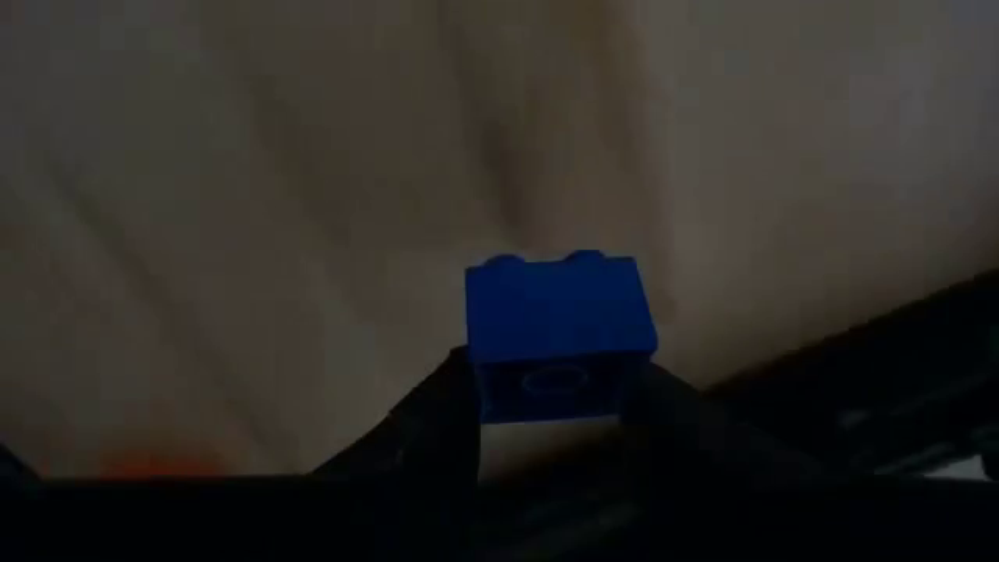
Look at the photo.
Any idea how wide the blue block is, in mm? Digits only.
32
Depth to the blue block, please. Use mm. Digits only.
90
